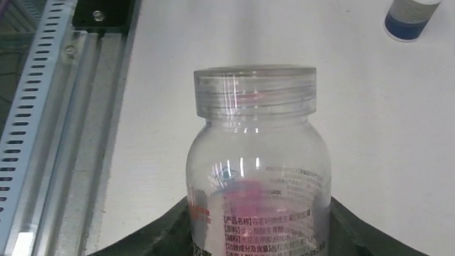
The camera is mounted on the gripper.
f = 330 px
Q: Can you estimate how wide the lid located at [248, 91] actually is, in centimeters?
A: 1.4 cm
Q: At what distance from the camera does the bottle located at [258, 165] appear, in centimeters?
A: 9.5 cm
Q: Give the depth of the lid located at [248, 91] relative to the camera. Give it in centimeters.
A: 9.1 cm
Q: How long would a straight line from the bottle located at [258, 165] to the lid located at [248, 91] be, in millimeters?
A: 21 mm
